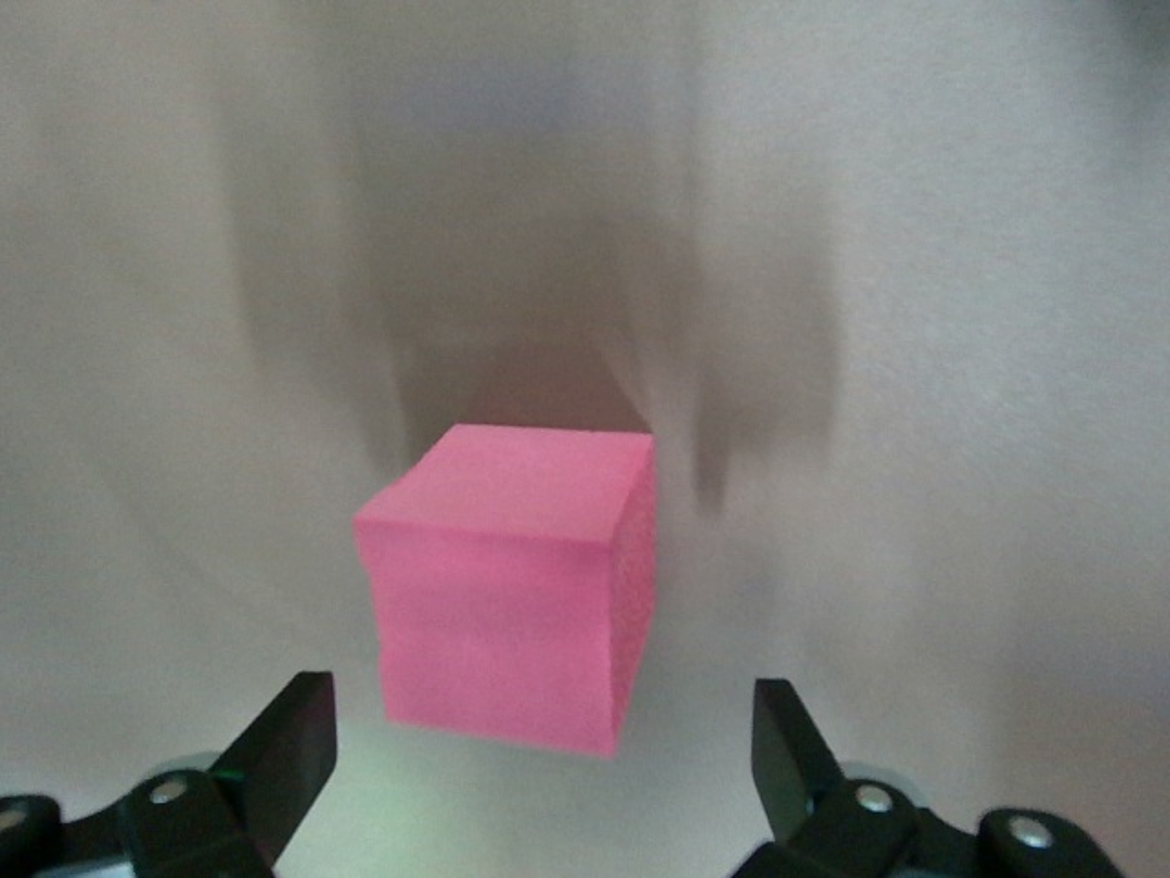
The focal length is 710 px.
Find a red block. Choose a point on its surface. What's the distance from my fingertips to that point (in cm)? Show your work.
Where the fingertips would meet: pixel (546, 714), depth ≈ 16.4 cm
Red block: pixel (505, 553), depth ≈ 14.3 cm
Forward = object depth − fingertip depth = 14.3 − 16.4 = -2.1 cm
Right of the fingertips ≈ -0.7 cm
Down from the fingertips ≈ -4.1 cm
Distance = √(forward² + right² + down²) = √((-2.1)² + (-0.7)² + (-4.1)²) = 4.7 cm
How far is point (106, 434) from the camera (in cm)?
24.1
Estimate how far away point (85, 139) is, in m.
0.200
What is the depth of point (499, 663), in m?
0.153
